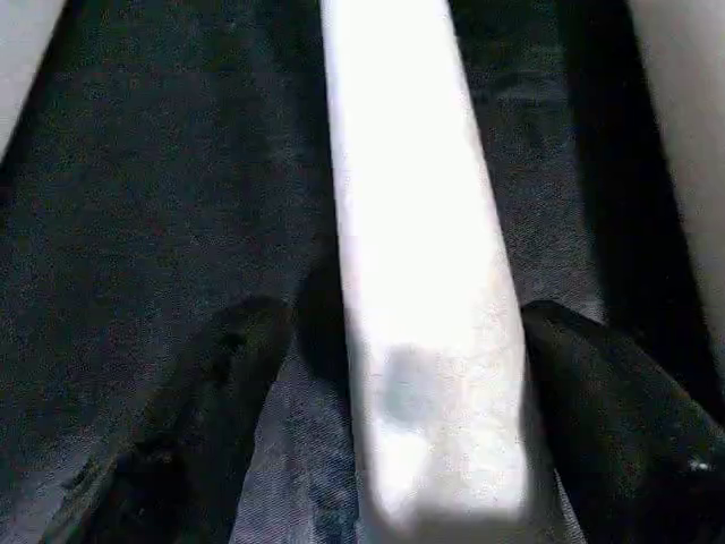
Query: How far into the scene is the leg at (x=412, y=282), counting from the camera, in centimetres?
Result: 8.3 centimetres
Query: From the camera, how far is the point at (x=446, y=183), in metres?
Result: 0.090 metres
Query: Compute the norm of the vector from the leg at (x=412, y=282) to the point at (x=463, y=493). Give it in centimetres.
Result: 3.7 centimetres
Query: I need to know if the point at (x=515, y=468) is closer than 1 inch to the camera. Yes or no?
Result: no
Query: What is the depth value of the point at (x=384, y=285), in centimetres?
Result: 8.3 centimetres
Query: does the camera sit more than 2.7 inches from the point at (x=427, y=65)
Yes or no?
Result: yes
